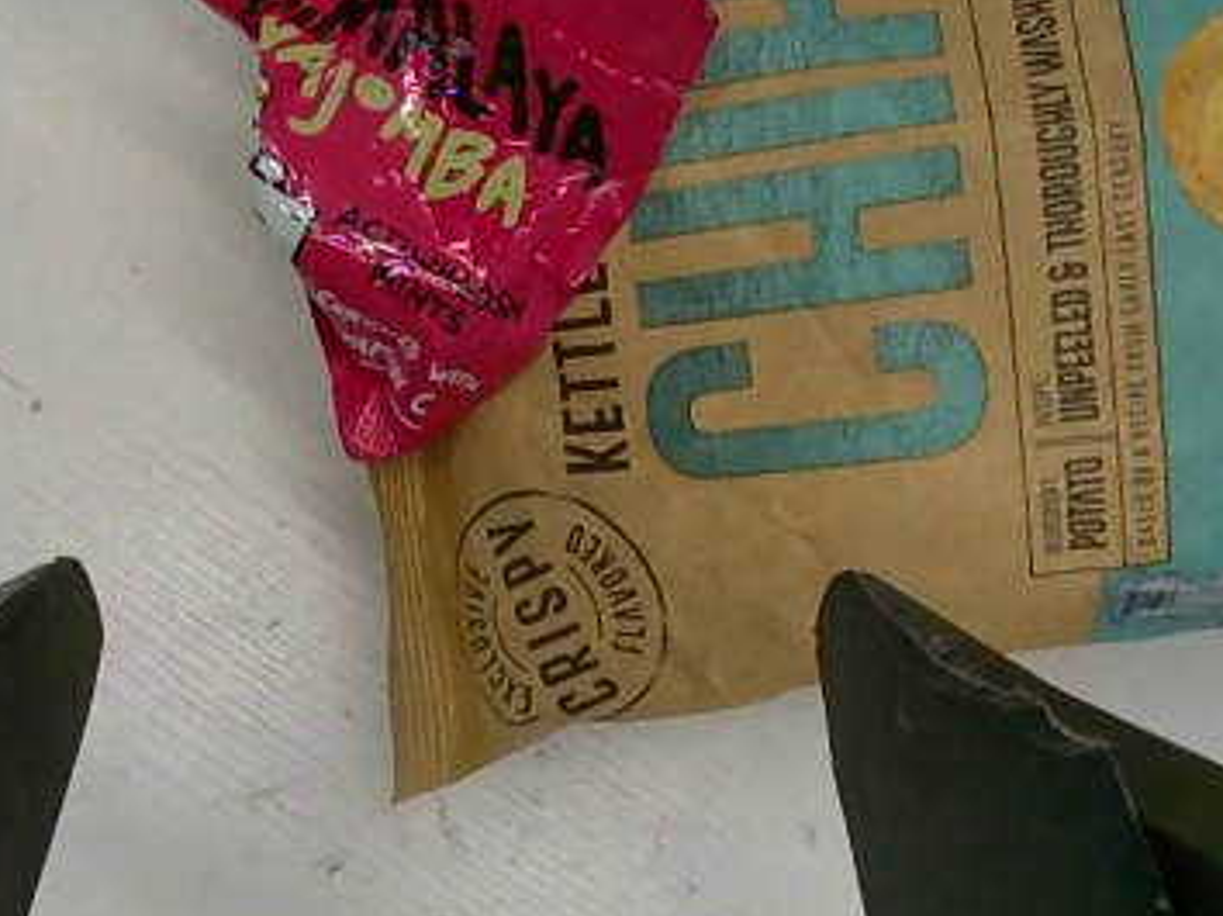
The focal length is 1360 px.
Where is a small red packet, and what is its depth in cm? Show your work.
Location: (478, 81)
Endpoints: (254, 177), (705, 47)
Apparent span = sqrt((705 - 254)^2 + (177 - 47)^2) = 469 px
Physical span ≈ 7.4 cm
Distance = focal length * physical span / apparent span = 1360 * 7.4 / 469 = 21.5 cm
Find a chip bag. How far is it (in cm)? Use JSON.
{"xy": [1114, 257], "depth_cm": 20.4}
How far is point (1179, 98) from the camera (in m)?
0.200
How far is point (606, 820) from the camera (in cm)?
28.8
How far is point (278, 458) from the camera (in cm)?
28.2
